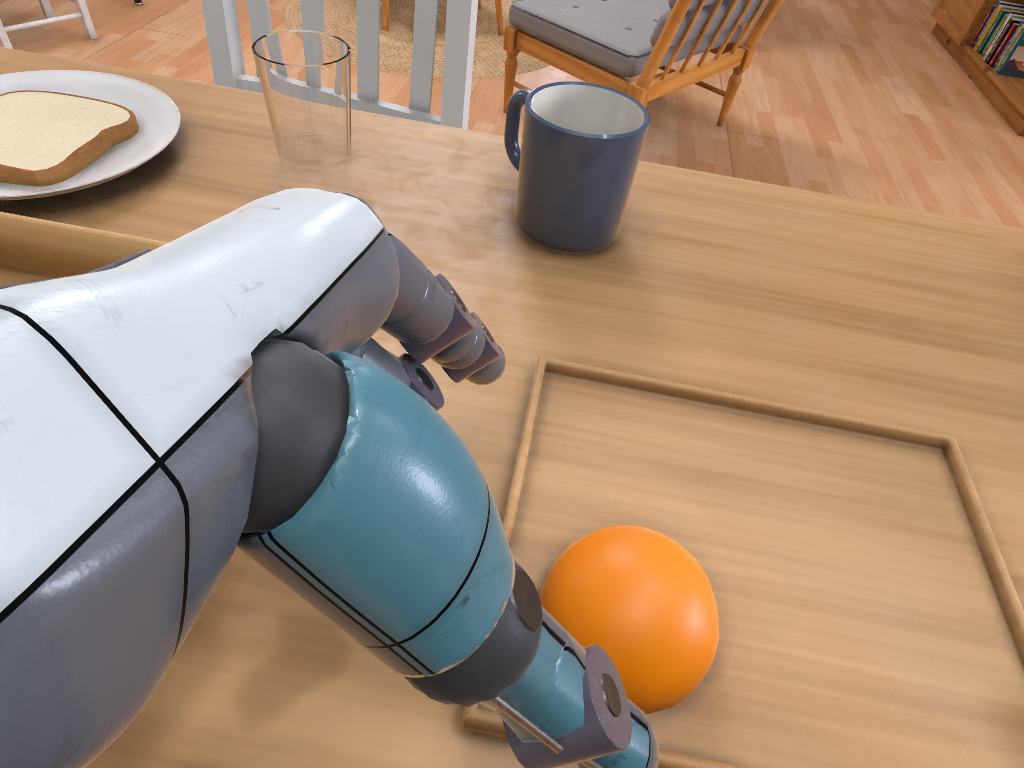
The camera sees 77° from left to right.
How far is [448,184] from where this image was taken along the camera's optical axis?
0.519 meters

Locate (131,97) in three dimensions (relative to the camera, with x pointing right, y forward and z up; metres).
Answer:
(-0.316, 0.538, 0.238)

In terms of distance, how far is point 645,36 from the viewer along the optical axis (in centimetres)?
198.9

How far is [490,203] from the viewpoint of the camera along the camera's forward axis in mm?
506

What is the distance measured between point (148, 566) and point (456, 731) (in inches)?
8.26

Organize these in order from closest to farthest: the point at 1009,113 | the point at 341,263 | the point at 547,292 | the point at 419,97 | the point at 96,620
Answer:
the point at 96,620 < the point at 341,263 < the point at 547,292 < the point at 419,97 < the point at 1009,113

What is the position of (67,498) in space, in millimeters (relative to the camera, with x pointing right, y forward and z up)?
(-45, 65, -11)

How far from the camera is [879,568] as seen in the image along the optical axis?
31.0 centimetres

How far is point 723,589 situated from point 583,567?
7.8cm

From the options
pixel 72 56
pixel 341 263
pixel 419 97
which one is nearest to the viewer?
pixel 341 263

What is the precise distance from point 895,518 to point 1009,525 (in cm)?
6.6

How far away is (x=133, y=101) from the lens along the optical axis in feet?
1.758

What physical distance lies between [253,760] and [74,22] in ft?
10.391

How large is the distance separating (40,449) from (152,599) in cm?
2.0

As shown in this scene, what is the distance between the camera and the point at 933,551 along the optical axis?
320mm

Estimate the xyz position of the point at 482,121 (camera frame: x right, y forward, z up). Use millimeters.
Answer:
(-103, 2270, 920)

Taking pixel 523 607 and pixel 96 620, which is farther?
pixel 523 607

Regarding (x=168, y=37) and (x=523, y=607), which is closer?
(x=523, y=607)

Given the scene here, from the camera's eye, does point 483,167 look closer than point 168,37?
Yes

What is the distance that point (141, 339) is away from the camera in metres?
0.080

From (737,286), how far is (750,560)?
0.225 metres

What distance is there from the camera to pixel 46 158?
45.2 centimetres

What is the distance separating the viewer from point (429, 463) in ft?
0.339
